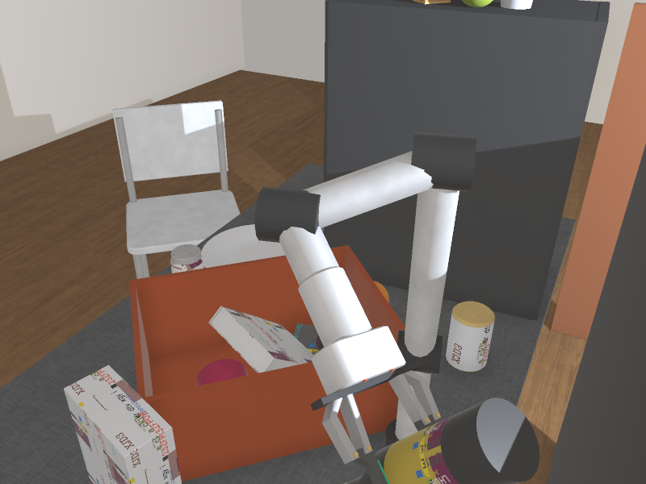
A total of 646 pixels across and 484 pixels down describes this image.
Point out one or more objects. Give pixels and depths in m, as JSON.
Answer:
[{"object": "book", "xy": [260, 340], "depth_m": 0.903}]

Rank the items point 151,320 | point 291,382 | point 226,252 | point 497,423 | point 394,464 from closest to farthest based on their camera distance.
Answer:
1. point 497,423
2. point 394,464
3. point 291,382
4. point 151,320
5. point 226,252

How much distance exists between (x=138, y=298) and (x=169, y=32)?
14.923 ft

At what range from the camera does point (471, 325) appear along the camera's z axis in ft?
3.362

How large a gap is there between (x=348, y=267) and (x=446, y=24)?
460 millimetres

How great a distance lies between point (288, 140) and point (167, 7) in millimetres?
1717

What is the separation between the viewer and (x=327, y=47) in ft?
3.666

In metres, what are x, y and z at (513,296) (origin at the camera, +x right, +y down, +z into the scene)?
(0.383, 0.110, 1.203)

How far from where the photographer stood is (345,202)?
1.902 ft

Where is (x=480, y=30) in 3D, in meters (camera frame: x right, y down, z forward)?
(0.263, -0.353, 0.993)

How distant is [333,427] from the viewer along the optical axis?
0.491 m

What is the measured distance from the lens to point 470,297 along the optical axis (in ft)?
4.083

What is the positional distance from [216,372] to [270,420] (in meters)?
0.136

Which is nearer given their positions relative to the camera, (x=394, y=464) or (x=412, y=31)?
(x=394, y=464)

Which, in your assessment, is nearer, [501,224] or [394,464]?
[394,464]

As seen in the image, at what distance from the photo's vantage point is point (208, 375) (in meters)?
0.954

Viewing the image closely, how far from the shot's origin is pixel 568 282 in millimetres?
2359

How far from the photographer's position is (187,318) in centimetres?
108.9
